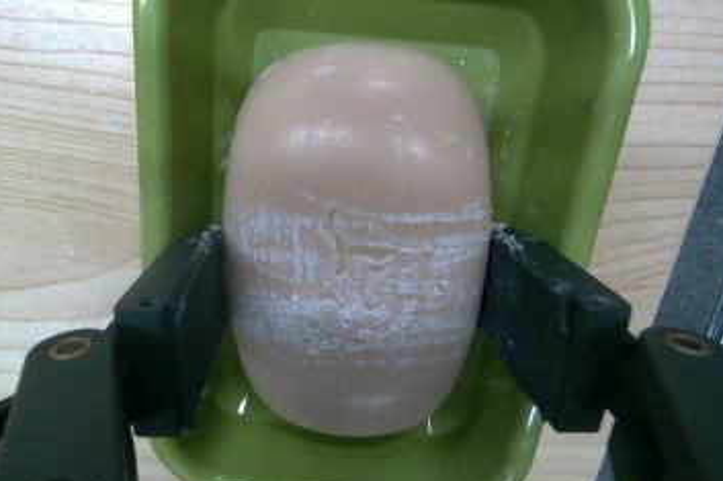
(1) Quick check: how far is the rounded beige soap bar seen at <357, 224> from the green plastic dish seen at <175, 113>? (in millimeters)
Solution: around 45 millimeters
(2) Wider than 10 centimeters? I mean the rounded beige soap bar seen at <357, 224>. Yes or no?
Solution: no
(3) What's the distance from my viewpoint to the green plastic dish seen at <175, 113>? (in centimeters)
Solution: around 8.9 centimeters
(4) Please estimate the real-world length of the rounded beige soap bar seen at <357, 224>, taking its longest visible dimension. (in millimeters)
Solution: around 73 millimeters
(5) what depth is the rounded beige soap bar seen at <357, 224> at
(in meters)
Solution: around 0.074 meters
